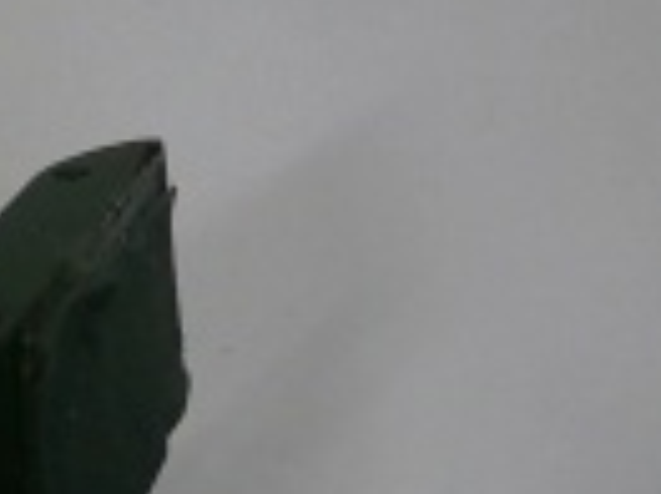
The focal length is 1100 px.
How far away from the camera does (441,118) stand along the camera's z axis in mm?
191

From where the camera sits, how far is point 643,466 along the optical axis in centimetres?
17.3

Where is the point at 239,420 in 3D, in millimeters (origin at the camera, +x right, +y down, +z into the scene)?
(-12, 25, 158)

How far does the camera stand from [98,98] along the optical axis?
17.4 centimetres

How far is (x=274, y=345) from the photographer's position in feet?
0.54

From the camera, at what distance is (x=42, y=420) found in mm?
77

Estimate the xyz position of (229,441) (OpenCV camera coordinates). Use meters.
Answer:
(-0.014, 0.027, 0.157)

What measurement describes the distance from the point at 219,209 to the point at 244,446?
1.48 inches

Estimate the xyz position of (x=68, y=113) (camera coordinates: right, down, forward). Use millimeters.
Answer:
(-40, -20, 172)

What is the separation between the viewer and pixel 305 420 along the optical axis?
0.16 meters

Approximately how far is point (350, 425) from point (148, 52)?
6.9 centimetres

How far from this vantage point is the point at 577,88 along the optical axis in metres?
0.20

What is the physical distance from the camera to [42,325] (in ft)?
0.26

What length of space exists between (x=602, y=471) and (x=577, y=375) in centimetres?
1.6

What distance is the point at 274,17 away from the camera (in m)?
0.19
